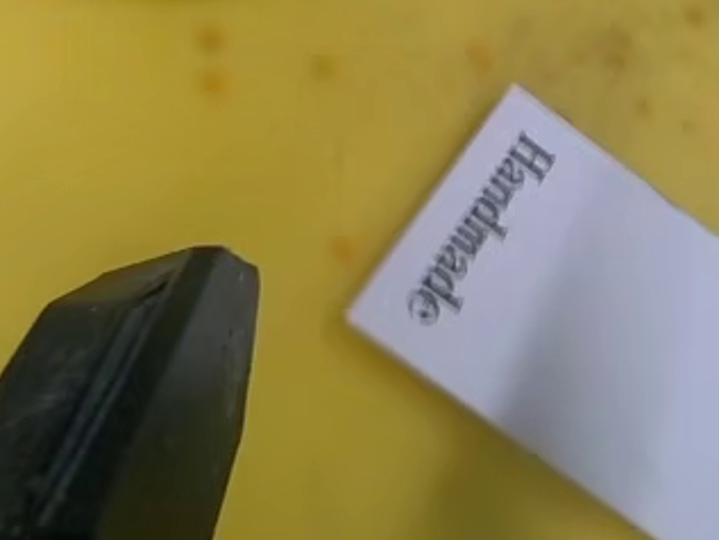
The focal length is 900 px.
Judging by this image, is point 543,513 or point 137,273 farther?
point 543,513

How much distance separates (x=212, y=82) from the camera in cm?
16.1

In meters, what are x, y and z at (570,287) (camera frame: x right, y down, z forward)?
(0.036, 0.003, 0.155)

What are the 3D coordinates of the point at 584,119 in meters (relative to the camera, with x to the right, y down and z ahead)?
(0.049, -0.033, 0.191)

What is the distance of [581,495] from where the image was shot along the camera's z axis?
14.6 cm

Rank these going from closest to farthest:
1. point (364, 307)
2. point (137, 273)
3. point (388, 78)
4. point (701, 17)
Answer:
point (137, 273) < point (364, 307) < point (388, 78) < point (701, 17)

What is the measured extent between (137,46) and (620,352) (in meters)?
0.099

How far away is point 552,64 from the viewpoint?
0.195 metres

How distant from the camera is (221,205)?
0.150 meters

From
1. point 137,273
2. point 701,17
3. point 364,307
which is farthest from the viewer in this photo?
point 701,17

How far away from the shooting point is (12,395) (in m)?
0.070

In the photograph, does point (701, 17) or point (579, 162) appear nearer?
point (579, 162)

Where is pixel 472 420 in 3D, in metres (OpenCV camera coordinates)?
(0.018, 0.024, 0.146)

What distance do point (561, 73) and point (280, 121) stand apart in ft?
0.228

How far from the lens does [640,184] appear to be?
0.563 feet

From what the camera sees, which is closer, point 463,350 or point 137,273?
point 137,273

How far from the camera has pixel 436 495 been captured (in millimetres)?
139

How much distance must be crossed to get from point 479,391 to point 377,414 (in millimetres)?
16

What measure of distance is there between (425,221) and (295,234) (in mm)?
22

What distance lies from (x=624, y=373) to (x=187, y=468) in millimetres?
92

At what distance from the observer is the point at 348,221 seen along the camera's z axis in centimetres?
15.8

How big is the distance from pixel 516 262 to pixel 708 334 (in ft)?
0.132

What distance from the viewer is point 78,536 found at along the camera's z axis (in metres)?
0.060
